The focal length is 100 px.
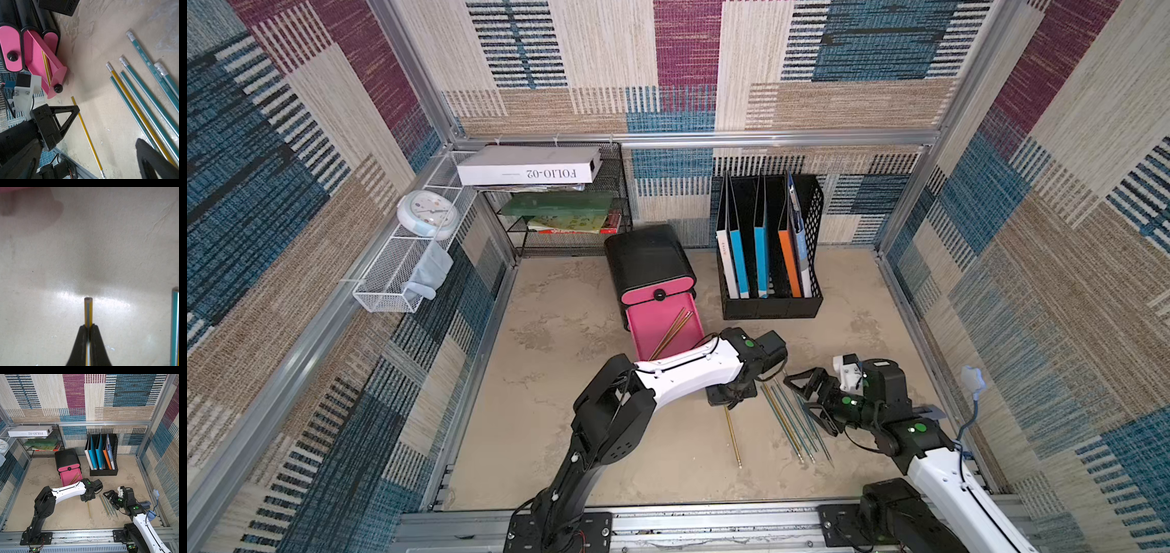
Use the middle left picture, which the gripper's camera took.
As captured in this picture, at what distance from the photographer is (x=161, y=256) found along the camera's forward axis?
11.0 cm

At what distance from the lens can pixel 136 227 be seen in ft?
0.34

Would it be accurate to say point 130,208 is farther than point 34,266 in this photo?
No

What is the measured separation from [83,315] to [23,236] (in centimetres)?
11.5

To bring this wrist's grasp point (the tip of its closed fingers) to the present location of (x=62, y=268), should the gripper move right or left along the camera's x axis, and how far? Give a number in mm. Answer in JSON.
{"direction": "left", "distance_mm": 34}

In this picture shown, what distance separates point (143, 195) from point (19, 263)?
15.3 cm

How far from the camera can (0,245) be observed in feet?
0.39

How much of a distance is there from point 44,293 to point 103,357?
0.10m

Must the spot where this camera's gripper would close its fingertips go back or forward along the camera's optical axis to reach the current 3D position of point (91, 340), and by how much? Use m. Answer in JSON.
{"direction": "back", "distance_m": 0.021}

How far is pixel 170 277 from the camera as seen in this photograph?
0.12 metres

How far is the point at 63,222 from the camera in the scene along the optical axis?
0.351 ft

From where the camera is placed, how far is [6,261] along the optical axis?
0.12m

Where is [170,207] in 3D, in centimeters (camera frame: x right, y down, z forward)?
(8.1, -6.4, 9.8)

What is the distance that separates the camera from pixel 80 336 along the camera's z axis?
79 mm

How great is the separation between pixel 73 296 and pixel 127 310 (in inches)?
2.84

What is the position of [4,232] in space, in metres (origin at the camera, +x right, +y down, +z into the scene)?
(-0.097, -0.047, 0.113)

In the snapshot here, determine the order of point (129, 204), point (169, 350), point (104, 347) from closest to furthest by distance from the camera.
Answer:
point (104, 347)
point (129, 204)
point (169, 350)

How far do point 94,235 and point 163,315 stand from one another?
0.13m

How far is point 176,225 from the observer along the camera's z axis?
4.00 inches

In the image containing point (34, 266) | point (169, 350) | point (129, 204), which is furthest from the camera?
point (169, 350)

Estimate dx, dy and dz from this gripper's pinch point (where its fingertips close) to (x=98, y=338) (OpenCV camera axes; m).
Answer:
(0.006, -0.005, -0.020)

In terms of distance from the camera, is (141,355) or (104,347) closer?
(104,347)

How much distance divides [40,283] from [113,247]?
97mm

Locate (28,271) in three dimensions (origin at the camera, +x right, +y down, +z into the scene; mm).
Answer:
(-75, -5, 124)

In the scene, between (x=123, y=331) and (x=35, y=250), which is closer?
(x=35, y=250)

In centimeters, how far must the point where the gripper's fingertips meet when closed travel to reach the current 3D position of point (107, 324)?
5.0

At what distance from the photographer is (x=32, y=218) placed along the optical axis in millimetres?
108
